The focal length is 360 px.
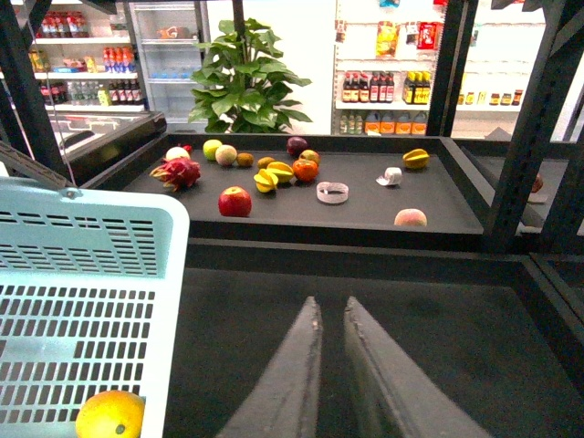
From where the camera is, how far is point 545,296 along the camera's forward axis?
65.7 centimetres

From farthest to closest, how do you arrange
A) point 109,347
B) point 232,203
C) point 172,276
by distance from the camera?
point 232,203 → point 109,347 → point 172,276

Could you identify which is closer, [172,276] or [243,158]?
[172,276]

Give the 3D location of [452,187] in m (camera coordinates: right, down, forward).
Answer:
(0.507, -0.114, 1.147)

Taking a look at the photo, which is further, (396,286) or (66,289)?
(396,286)

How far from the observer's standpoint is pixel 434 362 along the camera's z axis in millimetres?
607

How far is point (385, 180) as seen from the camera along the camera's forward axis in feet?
3.826

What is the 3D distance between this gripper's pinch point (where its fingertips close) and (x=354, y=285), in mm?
697

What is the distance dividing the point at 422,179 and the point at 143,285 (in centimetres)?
97.0

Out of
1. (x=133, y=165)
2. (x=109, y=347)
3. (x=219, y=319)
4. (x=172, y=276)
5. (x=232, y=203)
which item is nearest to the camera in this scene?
(x=172, y=276)

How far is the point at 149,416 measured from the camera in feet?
1.029

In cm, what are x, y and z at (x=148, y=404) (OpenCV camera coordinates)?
(-12.7, 16.0, 31.9)

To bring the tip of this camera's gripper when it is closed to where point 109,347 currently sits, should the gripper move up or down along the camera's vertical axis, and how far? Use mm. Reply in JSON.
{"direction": "down", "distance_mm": 149}

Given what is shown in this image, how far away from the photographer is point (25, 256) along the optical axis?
473mm

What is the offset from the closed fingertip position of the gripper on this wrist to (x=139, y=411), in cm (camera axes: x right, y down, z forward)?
(-17.2, 18.0, 28.6)

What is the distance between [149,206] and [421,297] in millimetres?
568

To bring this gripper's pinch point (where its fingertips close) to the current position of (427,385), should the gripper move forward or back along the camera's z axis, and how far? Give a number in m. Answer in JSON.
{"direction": "back", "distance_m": 0.033}

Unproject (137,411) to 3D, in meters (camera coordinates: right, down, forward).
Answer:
(-0.166, 0.202, 0.387)

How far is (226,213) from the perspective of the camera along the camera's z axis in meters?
0.961

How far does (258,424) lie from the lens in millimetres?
58

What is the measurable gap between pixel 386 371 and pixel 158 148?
57.02 inches

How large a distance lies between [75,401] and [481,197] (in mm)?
984

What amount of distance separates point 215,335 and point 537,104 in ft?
2.299

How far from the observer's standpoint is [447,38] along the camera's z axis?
5.084 feet

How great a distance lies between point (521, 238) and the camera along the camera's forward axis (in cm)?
80.3

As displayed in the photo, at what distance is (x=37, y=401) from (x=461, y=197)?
1.083 meters

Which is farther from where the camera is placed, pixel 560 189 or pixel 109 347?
pixel 560 189
